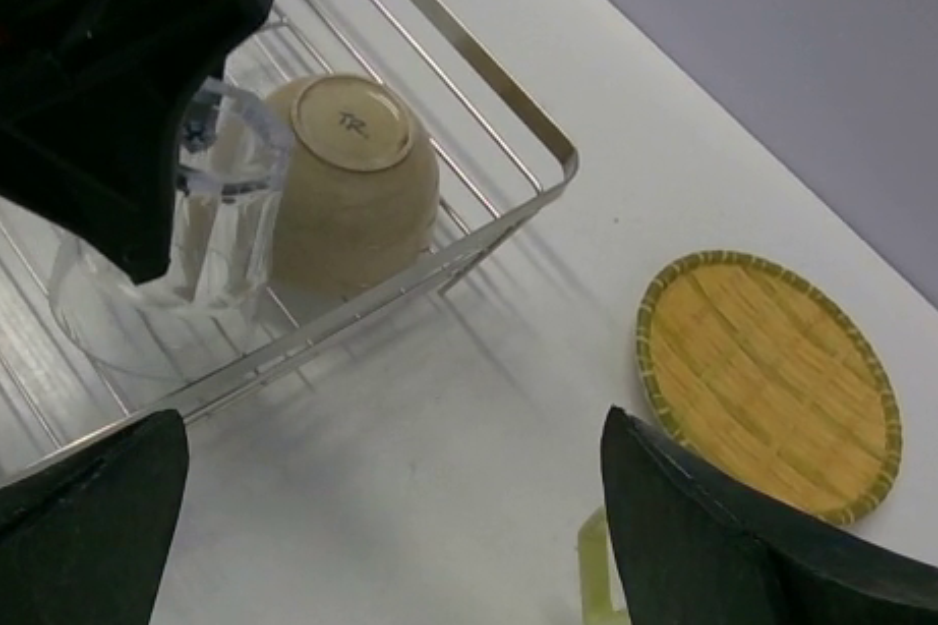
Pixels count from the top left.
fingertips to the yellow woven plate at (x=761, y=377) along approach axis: 210mm.
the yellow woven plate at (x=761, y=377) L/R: Right.
